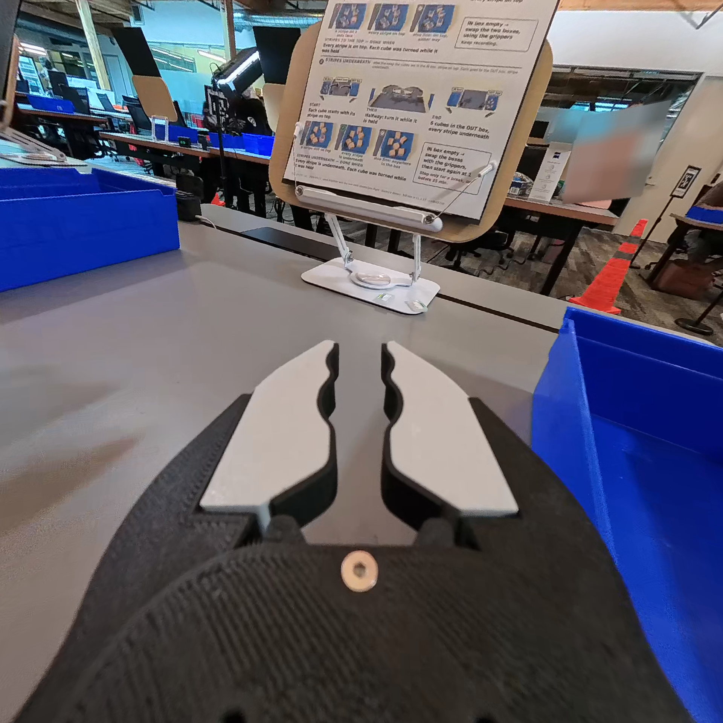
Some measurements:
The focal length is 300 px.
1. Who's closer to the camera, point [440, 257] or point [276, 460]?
Point [276, 460] is nearer the lens.
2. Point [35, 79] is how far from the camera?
It's 160.2in away.
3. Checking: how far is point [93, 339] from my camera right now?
12.9in or so.
